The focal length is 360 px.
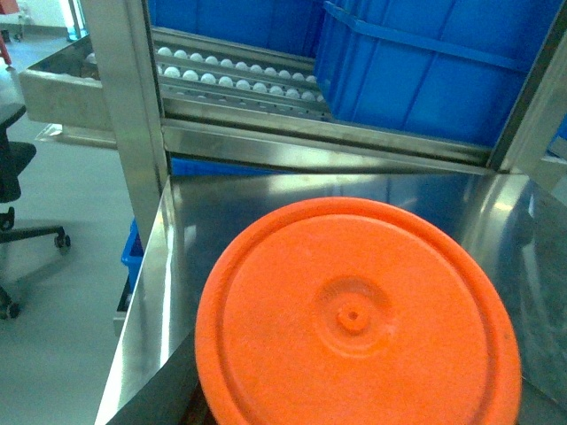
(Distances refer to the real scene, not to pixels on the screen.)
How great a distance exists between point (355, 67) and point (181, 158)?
32.4 centimetres

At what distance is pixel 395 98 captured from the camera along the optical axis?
2.063 feet

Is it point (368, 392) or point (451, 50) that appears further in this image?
point (451, 50)

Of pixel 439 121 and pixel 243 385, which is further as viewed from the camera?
pixel 439 121

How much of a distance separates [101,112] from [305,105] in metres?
0.40

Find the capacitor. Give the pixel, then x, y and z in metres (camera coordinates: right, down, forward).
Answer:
(354, 322), at (0.011, 0.018, 0.064)

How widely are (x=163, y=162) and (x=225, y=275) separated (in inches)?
20.52

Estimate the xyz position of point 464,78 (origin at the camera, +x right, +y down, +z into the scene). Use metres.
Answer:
(0.298, -0.243, 0.608)

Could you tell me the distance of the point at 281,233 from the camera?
6.6 centimetres

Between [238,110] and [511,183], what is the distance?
475 millimetres

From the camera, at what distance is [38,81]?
0.49 metres

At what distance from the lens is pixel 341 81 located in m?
0.62

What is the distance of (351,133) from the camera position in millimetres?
601

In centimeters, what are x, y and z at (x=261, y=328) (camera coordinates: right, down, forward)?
(-0.5, 1.9, 6.3)

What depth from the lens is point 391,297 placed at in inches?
2.53

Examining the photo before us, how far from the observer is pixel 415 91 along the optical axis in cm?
62.2

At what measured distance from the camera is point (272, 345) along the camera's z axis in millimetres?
63
